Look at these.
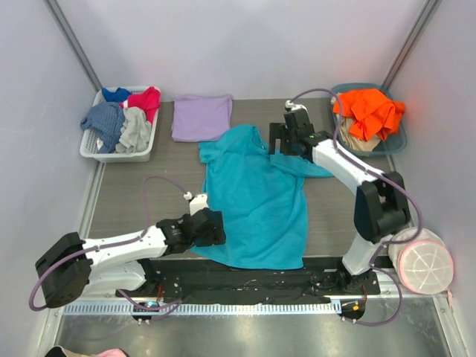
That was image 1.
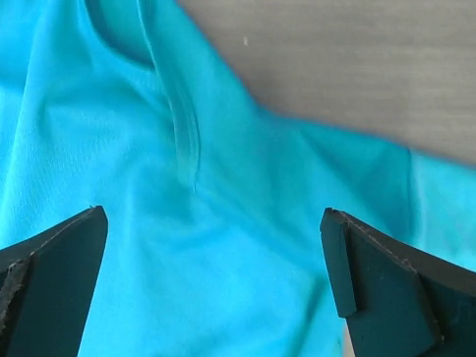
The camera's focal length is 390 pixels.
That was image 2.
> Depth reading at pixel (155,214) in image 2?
25.8 cm
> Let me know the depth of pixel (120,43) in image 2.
25.0 cm
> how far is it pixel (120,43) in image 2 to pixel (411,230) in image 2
22.4 cm
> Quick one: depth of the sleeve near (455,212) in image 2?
24.2 cm
